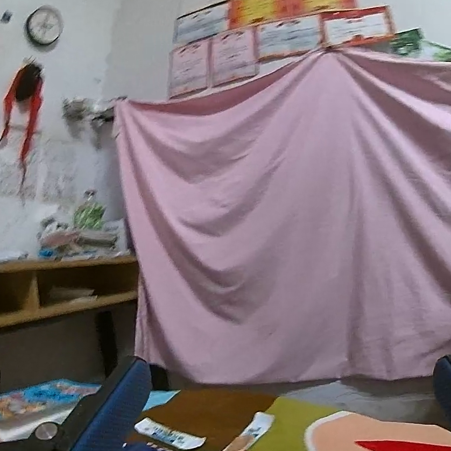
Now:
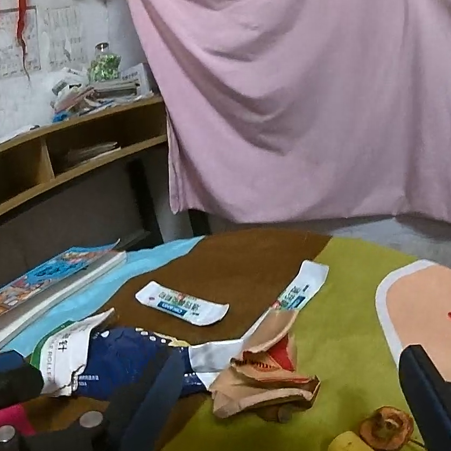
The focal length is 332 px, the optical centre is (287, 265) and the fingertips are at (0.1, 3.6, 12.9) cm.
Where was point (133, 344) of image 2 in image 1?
[146, 450]
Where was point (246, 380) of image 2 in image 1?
out of view
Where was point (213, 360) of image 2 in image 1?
out of view
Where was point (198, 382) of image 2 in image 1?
out of view
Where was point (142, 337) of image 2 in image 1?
[151, 448]
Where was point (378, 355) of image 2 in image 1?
out of view
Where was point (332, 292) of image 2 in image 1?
[275, 432]
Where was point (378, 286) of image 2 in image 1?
[307, 428]
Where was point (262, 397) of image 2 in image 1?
out of view
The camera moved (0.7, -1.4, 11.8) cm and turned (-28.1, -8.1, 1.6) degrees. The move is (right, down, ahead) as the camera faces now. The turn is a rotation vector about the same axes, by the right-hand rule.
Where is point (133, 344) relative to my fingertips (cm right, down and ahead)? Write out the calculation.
In image 1: (146, 450)
Lens distortion: too large to triangulate
Depth by eye ≈ 16.6 cm
Right of the camera ≈ -8.6 cm
Down from the camera ≈ 4.4 cm
Offset = (right, down, depth) - fingertips = (-8.6, 4.4, 16.6) - (0.1, 3.6, 12.9) = (-8.7, 0.8, 3.7) cm
Between the fingers? no
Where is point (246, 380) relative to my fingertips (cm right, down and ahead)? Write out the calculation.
In image 1: out of view, so can't triangulate
Depth by eye ≈ 14.8 cm
Right of the camera ≈ -1.9 cm
Down from the camera ≈ 5.4 cm
Offset = (right, down, depth) - fingertips = (-1.9, 5.4, 14.8) - (0.1, 3.6, 12.9) = (-2.0, 1.8, 1.9) cm
Between the fingers? no
